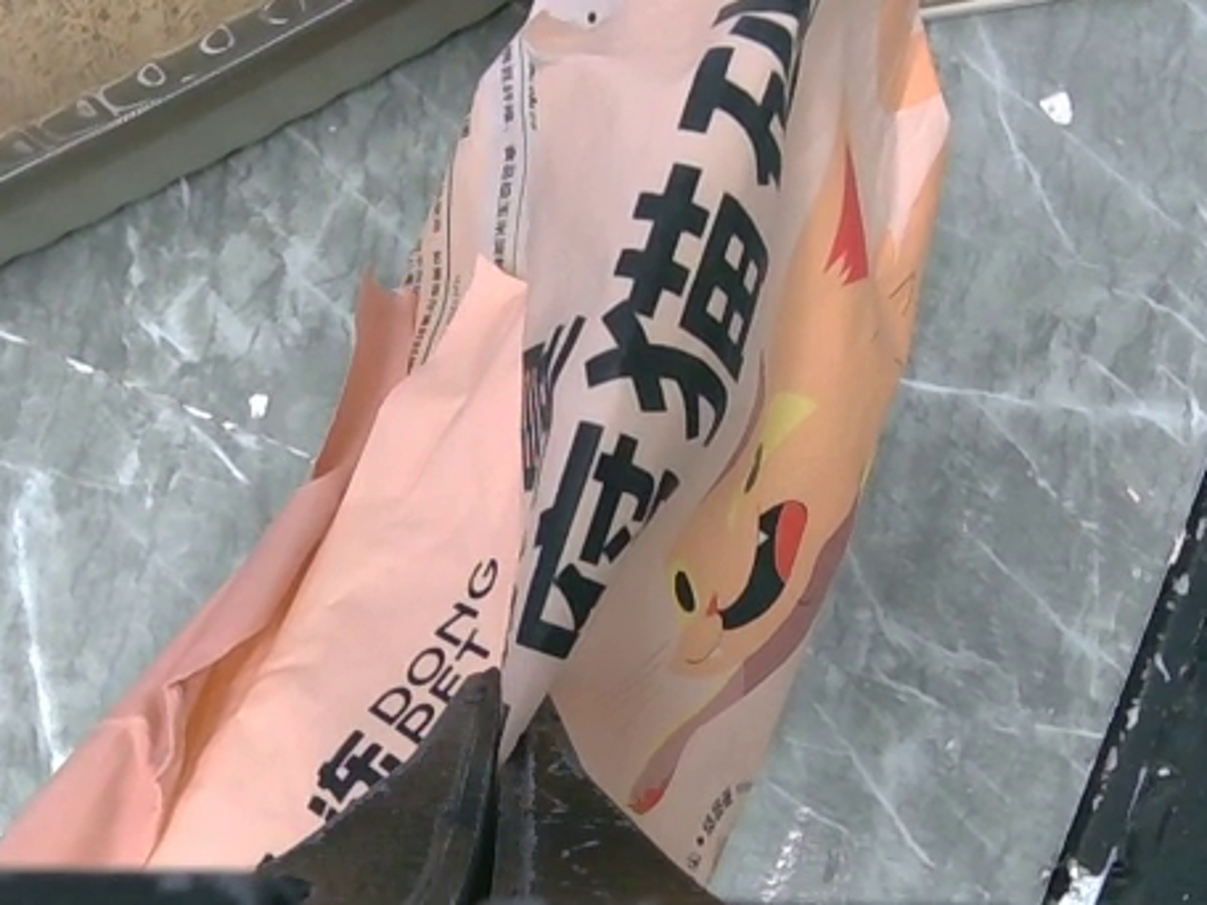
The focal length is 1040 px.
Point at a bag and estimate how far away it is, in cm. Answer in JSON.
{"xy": [586, 485], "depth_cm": 11.3}
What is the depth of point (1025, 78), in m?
0.293
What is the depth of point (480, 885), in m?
0.083
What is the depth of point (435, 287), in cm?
22.1
